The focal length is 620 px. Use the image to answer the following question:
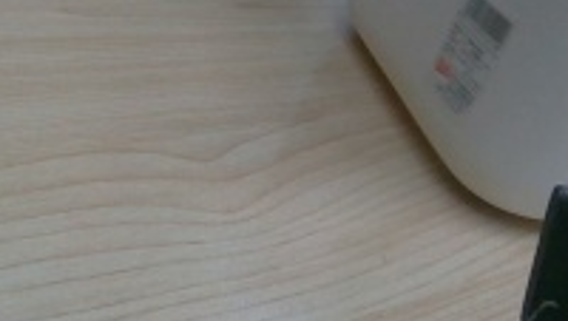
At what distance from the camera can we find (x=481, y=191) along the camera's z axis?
227mm

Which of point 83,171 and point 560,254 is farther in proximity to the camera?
point 83,171

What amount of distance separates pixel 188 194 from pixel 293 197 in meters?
0.037

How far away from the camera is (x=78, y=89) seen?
0.737 feet

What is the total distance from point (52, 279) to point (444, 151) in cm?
14.8

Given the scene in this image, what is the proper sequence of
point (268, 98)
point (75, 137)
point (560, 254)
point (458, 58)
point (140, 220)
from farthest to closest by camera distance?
1. point (268, 98)
2. point (458, 58)
3. point (75, 137)
4. point (140, 220)
5. point (560, 254)

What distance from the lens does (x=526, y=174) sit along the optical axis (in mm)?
214

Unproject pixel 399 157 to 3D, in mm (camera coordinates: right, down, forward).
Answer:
(42, -1, 247)

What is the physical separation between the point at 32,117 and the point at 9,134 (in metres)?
0.013

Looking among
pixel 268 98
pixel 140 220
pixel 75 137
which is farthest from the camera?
pixel 268 98

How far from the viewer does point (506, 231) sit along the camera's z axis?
23.1 cm

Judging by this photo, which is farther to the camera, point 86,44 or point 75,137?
point 86,44

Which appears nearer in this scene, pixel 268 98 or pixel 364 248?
pixel 364 248

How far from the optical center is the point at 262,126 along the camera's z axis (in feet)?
0.785

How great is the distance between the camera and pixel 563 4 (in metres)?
0.190

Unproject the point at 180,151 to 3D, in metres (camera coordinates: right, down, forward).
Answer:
(-0.037, -0.003, 0.213)

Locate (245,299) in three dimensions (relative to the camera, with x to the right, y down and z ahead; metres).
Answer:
(-0.011, 0.039, 0.172)

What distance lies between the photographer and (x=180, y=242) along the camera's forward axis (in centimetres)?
18.1

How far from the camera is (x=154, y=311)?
0.524ft

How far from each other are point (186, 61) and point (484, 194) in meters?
0.126

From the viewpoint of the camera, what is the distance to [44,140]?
197mm

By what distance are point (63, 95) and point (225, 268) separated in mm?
94

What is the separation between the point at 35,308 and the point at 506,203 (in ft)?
0.517
